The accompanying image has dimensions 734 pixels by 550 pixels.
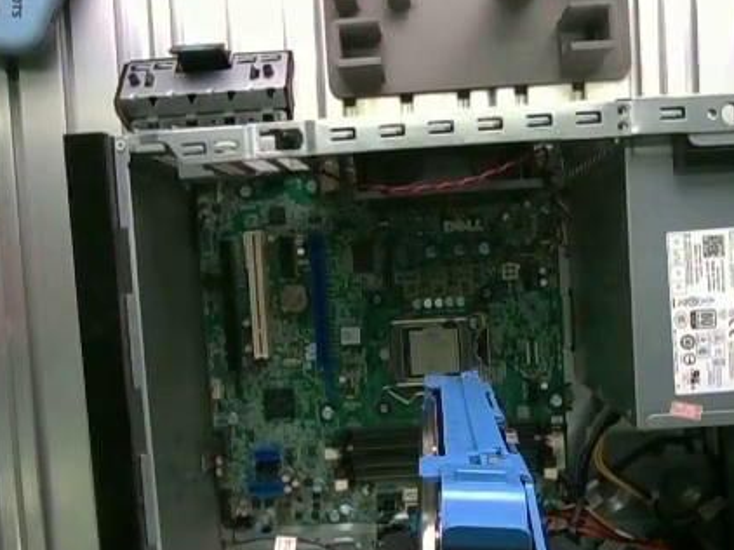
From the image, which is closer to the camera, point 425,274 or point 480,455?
point 480,455

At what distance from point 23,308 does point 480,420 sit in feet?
1.360

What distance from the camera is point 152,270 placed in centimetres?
35.9

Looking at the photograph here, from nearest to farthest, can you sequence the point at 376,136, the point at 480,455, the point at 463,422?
the point at 480,455
the point at 463,422
the point at 376,136

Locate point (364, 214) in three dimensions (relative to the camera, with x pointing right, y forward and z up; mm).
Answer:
(-1, 468, 40)

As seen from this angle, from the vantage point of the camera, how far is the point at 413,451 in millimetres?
465

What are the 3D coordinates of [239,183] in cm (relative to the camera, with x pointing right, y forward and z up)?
(-8.6, 47.6, 6.1)

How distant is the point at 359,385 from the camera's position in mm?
471

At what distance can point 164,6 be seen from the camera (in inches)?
19.65

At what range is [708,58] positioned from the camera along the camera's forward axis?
0.460 m

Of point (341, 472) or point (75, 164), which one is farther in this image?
point (341, 472)

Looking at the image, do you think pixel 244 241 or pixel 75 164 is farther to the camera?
pixel 244 241

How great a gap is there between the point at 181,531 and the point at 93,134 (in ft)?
0.706

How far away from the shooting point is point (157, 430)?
1.128ft

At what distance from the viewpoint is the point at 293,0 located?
490mm

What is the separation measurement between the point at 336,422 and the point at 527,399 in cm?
13.2

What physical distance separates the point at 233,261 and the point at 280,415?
10.9cm

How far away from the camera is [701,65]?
1.512 ft

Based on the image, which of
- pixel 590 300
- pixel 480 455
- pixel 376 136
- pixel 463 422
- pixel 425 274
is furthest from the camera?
pixel 425 274

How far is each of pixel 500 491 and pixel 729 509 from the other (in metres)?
0.385

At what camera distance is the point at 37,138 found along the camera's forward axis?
51.0 cm

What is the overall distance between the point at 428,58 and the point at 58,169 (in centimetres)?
27.4

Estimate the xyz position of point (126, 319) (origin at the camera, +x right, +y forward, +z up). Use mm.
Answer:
(-112, 331, -21)
